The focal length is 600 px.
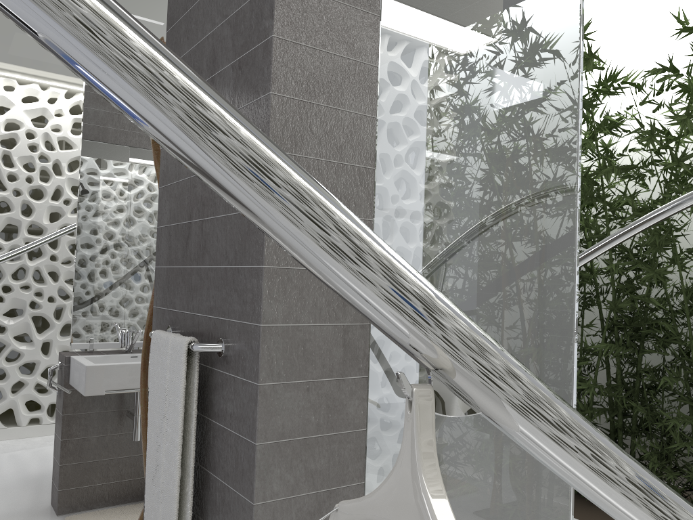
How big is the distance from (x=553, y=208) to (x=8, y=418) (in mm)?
5418

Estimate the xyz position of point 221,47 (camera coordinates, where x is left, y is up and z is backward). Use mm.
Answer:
(340, 578, -1636)

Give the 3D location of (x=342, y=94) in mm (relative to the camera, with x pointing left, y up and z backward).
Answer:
(11, 412, -1493)

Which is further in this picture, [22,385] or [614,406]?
[22,385]

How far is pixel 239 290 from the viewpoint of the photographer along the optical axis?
146 centimetres

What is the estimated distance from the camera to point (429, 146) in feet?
5.45

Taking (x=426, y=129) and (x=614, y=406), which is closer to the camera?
(x=426, y=129)

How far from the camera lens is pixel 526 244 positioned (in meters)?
1.89

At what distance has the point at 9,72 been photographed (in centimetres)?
514

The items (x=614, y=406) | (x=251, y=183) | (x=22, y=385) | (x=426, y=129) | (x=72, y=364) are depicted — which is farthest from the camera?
(x=22, y=385)

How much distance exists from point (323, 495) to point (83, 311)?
2.44m

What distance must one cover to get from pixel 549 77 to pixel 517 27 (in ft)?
0.67

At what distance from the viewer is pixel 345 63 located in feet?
4.92

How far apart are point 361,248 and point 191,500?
1.28m

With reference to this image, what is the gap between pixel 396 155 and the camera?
1.59 metres

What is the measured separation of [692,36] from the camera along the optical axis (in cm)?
463

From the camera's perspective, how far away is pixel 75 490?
128 inches

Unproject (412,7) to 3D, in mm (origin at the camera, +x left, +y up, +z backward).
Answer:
(-179, 685, -1631)

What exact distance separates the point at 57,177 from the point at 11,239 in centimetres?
127

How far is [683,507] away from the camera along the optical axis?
59 centimetres

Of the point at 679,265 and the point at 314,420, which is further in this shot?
the point at 679,265

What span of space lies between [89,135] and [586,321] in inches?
165

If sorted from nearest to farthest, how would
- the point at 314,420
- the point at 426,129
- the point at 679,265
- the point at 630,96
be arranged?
the point at 314,420 < the point at 426,129 < the point at 679,265 < the point at 630,96
